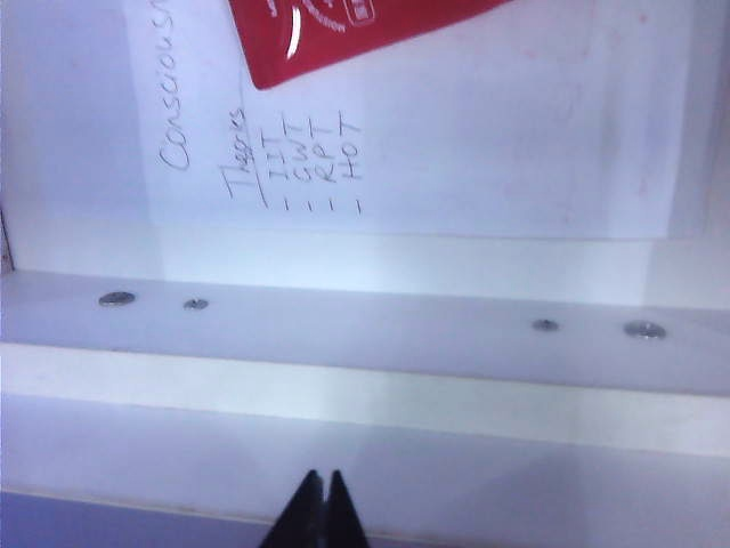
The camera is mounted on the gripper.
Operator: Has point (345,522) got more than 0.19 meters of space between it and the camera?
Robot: nope
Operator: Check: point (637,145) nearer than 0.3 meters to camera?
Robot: yep
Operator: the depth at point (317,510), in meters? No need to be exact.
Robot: 0.08 meters
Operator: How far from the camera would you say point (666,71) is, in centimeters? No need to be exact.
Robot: 15 centimeters
